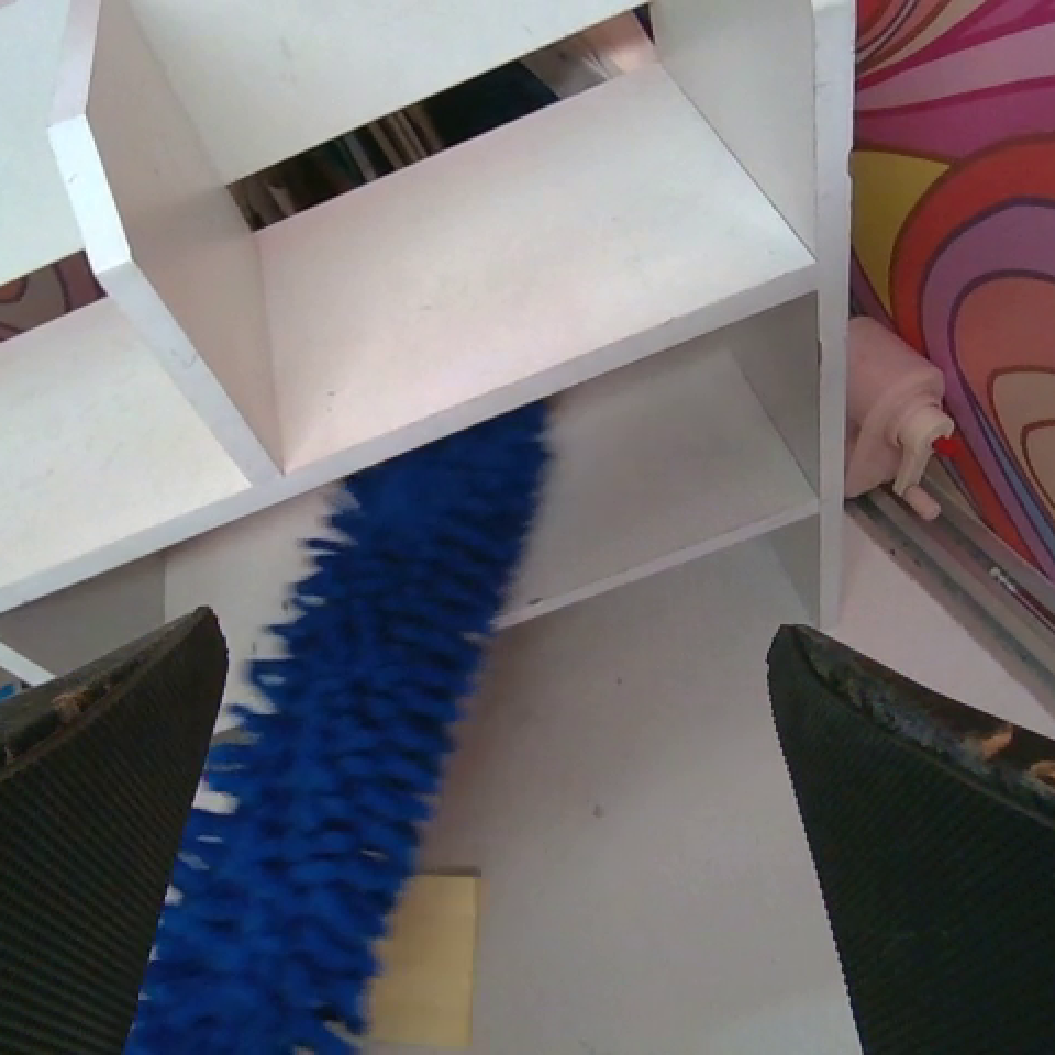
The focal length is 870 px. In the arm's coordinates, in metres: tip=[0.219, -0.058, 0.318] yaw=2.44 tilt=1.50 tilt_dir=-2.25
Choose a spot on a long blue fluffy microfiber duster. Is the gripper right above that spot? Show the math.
Long blue fluffy microfiber duster: pixel (291, 880)
Spot straight below the gripper: (706, 964)
Offset right in the image ≈ -0.118 m
Offset up in the image ≈ 0.003 m
Image right, in the arm's axes = (cos(yaw), sin(yaw)) = (cos(2.44), sin(2.44)) = (-0.764, 0.645)
Image up, in the arm's axes = (-sin(yaw), cos(yaw)) = (-0.645, -0.764)
Move = offset right * image right + offset up * image up = -0.118 * (-0.764, 0.645) + 0.003 * (-0.645, -0.764) = (0.088, -0.078) m
Target = tip + move = (0.219, -0.058) + (0.088, -0.078) = (0.307, -0.136) m
Length of the move = sqrt(0.088^2 + (-0.078)^2) = 0.118 m
Lined up (within 0.02 m)? 0.118 >= 0.02, so no
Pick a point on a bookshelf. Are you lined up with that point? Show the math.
Bookshelf: pixel (627, 253)
Spot straight below the gripper: (706, 964)
Offset right in the image ≈ 0.024 m (as if seen from straight overhead; perspective puts the point's pixel left of the landing spot)
Offset up in the image ≈ 0.178 m
Image right, in the arm's axes = (cos(yaw), sin(yaw)) = (cos(2.44), sin(2.44)) = (-0.764, 0.645)
Image up, in the arm's axes = (-sin(yaw), cos(yaw)) = (-0.645, -0.764)
Move = offset right * image right + offset up * image up = 0.024 * (-0.764, 0.645) + 0.178 * (-0.645, -0.764) = (-0.133, -0.121) m
Target = tip + move = (0.219, -0.058) + (-0.133, -0.121) = (0.086, -0.179) m
Length of the move = sqrt((-0.133)^2 + (-0.121)^2) = 0.180 m
Lined up (within 0.02 m)? 0.180 >= 0.02, so no
